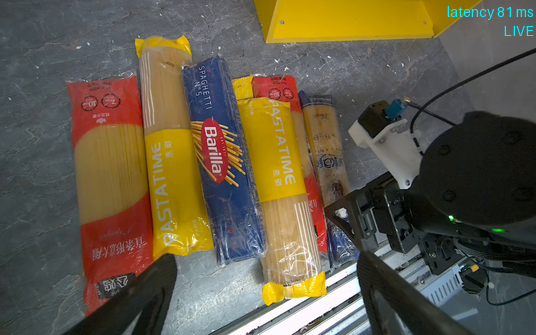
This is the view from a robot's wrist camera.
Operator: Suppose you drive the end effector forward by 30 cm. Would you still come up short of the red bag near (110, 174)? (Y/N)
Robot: N
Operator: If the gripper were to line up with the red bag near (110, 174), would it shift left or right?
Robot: For the red bag near (110, 174), it's left.
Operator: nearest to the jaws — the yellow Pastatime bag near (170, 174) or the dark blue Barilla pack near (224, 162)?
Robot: The closer one is the dark blue Barilla pack.
